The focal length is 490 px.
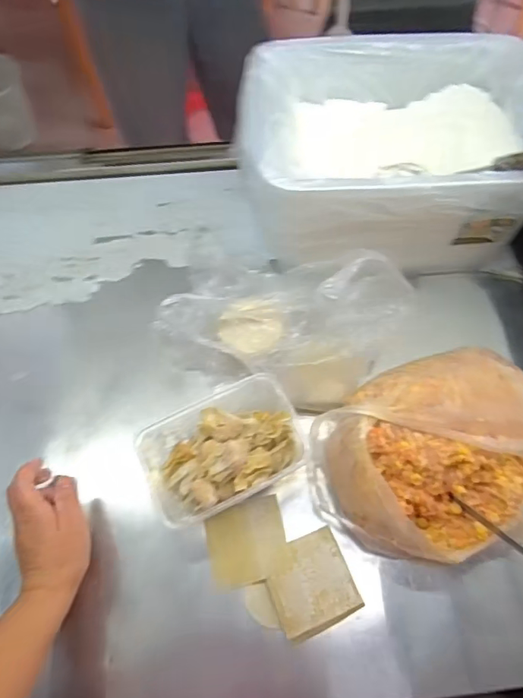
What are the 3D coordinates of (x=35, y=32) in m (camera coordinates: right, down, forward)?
(-0.994, -1.398, 2.141)

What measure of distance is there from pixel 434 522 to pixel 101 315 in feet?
1.547

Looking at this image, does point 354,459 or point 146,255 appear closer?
point 354,459

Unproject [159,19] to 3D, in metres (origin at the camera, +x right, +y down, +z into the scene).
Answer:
(-0.235, -0.761, 1.106)

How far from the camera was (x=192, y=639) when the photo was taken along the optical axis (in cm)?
50.5

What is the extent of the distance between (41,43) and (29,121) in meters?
0.442

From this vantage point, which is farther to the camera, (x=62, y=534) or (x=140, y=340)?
(x=140, y=340)

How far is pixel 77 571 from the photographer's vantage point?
0.463 meters

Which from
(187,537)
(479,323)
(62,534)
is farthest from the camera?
(479,323)

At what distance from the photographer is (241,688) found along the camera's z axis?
485mm

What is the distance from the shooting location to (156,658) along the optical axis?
1.636ft

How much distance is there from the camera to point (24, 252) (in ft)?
2.286

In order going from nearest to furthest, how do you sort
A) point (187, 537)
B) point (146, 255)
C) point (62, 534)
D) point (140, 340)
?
1. point (62, 534)
2. point (187, 537)
3. point (140, 340)
4. point (146, 255)

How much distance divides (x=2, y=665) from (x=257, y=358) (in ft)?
1.129

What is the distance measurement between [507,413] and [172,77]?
113.7 cm

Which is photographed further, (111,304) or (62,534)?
(111,304)

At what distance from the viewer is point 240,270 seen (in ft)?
2.105

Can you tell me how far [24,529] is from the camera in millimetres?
470

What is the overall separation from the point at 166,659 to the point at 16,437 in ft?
0.980

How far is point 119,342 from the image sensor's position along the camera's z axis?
62.8 cm

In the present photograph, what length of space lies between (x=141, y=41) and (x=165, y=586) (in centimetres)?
115.6

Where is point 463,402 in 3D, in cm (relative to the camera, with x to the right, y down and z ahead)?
(20.8, 5.4, 49.3)

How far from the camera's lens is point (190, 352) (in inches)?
23.93
